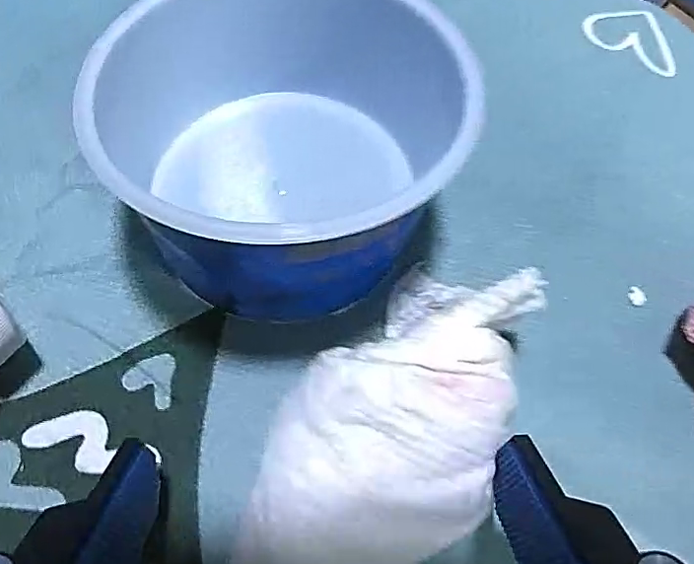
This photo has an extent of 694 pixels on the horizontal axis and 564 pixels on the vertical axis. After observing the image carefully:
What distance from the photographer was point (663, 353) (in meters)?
0.152

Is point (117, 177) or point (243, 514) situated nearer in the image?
point (117, 177)

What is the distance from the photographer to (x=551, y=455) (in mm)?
138

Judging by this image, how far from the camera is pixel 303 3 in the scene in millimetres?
145

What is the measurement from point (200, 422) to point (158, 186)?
63mm

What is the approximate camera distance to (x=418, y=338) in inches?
4.83

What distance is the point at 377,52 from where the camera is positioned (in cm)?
14.7

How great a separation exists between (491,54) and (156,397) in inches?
6.29

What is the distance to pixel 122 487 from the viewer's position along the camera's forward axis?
0.310ft

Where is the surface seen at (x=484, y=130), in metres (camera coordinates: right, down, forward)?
(0.043, -0.048, 0.185)

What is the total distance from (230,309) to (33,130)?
9.9 cm

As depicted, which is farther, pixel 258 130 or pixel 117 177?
pixel 258 130

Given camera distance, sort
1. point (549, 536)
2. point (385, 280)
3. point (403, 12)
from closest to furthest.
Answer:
point (549, 536) < point (403, 12) < point (385, 280)

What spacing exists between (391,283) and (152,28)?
8.7 centimetres

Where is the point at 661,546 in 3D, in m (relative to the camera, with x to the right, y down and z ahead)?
(0.079, 0.065, 0.127)

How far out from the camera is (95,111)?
11.3 centimetres

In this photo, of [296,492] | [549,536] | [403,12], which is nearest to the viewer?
[549,536]

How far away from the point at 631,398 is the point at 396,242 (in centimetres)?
7.6

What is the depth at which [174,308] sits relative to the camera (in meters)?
0.150

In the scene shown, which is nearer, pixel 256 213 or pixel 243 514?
pixel 243 514

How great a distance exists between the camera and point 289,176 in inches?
6.40

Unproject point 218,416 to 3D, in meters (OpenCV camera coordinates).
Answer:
(-0.030, 0.031, 0.137)

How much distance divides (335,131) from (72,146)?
0.271 ft
